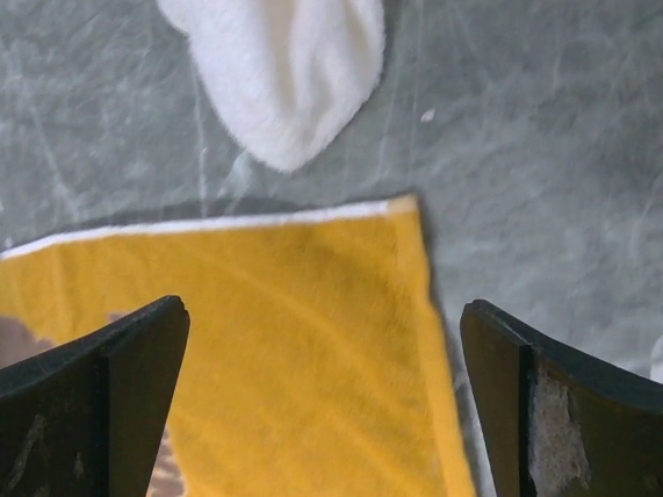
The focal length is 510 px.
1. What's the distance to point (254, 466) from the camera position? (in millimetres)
Its depth is about 294 millimetres.
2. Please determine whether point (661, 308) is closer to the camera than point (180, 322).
No.
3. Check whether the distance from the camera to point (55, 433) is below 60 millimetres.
No.
